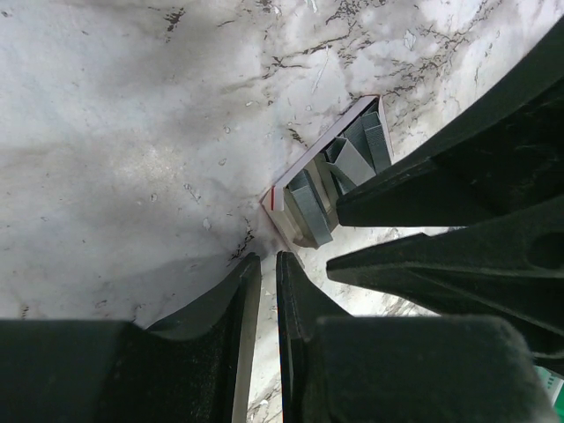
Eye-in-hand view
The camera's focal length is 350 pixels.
| pixel [382, 115] ↔ pixel [276, 201] distance (meters) | 0.067 |
| pixel [428, 121] distance from viewpoint (meters) | 0.220 |
| viewer distance to pixel [526, 335] (meters) | 0.115 |
| depth at pixel [213, 110] (meters) | 0.117 |
| sensor-to-pixel [276, 201] distance (meters) | 0.147 |
